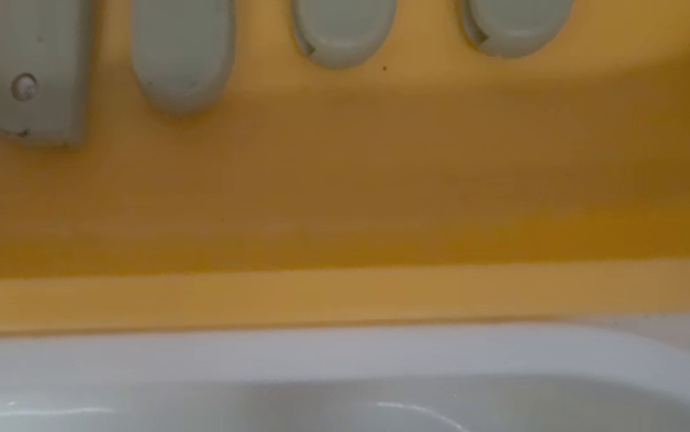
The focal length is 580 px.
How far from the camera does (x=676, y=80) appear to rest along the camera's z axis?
0.505 feet

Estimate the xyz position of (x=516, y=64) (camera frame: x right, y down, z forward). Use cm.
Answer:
(3.5, -3.1, 14.6)

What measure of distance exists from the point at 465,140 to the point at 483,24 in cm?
2.3

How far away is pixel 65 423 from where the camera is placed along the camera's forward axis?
0.372ft

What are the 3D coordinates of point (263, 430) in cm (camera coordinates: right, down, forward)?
(-1.8, 4.4, 12.5)

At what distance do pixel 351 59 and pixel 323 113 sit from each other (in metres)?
0.012

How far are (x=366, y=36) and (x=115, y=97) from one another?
0.184 feet

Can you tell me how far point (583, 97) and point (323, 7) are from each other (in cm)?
6.0

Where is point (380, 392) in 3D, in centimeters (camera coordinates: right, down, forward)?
(0.6, 3.6, 13.3)

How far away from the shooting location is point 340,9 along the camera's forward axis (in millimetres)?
131

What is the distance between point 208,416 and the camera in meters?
0.122

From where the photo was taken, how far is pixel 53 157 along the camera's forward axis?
4.56 inches

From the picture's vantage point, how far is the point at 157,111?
0.123 m

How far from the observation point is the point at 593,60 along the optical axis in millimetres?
150

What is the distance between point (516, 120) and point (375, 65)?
0.107ft

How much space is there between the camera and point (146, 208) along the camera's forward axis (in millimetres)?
121

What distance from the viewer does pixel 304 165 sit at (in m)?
0.132
